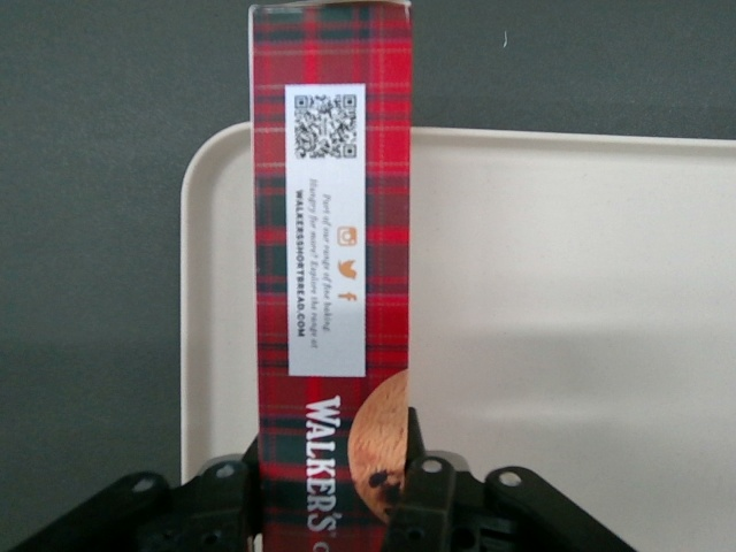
Query: What's the distance to pixel (200, 301) from the camera position (metres)? No need to be exact.
Result: 0.20
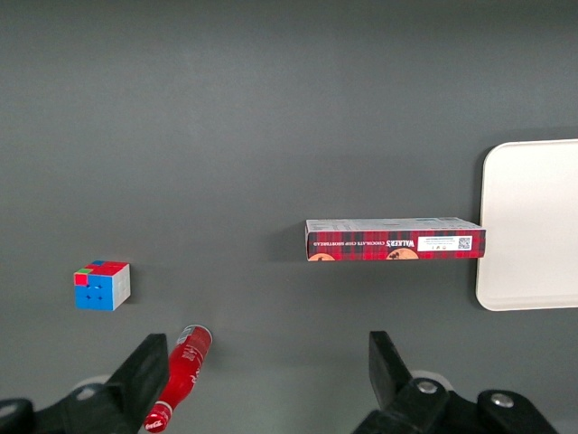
Query: What's the distance to pixel (97, 252) from the camera position (metres)? No need to be exact.
Result: 0.54
